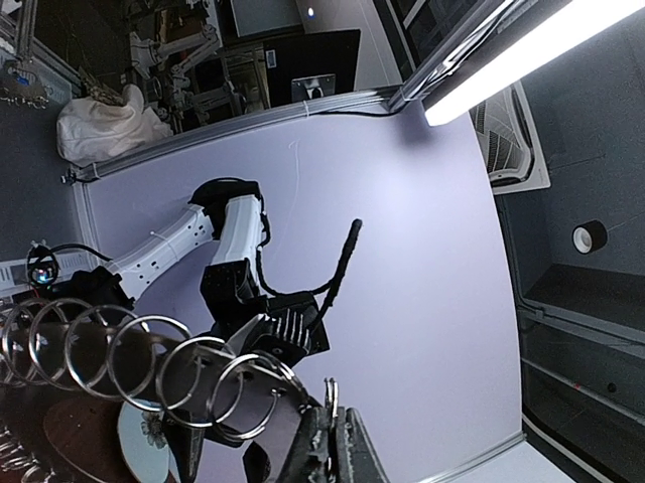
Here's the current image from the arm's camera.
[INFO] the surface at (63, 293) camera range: 42 cm.
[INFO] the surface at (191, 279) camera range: 69 cm.
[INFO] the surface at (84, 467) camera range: 36 cm.
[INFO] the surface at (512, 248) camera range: 289 cm.
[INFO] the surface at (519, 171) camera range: 207 cm.
